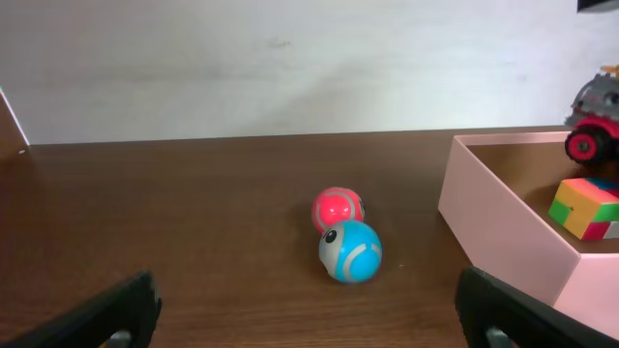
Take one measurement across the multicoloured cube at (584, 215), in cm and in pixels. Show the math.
Real span ≈ 6.9 cm
Opposite edges: (584, 178), (584, 239)
Span in pixels = 239 - 178 = 61 px
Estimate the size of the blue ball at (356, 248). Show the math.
Real span ≈ 5.4 cm
Opposite edges: (324, 265), (378, 238)
Span in pixels = √((378 - 324)² + (265 - 238)²) = 60 px
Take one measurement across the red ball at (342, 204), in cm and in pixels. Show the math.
Real span ≈ 5.4 cm
Opposite edges: (313, 214), (361, 199)
Span in pixels = √((361 - 313)² + (214 - 199)²) = 50 px
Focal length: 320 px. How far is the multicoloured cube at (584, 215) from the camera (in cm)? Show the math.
Distance from the camera = focal length × real span / span in pixels = 320 × 6.9 / 61 = 36.2 cm
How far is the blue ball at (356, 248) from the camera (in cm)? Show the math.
Distance from the camera = focal length × real span / span in pixels = 320 × 5.4 / 60 = 28.8 cm
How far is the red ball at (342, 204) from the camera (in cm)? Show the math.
Distance from the camera = focal length × real span / span in pixels = 320 × 5.4 / 50 = 34.6 cm
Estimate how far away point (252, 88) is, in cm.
58.3
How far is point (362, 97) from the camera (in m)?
0.59
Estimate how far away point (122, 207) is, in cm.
42.7
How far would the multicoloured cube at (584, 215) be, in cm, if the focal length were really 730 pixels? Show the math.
Distance from the camera = focal length × real span / span in pixels = 730 × 6.9 / 61 = 82.6 cm
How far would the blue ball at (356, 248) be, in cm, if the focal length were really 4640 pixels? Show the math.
Distance from the camera = focal length × real span / span in pixels = 4640 × 5.4 / 60 = 417.6 cm
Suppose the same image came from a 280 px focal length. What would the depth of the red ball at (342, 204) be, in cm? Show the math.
Distance from the camera = focal length × real span / span in pixels = 280 × 5.4 / 50 = 30.2 cm
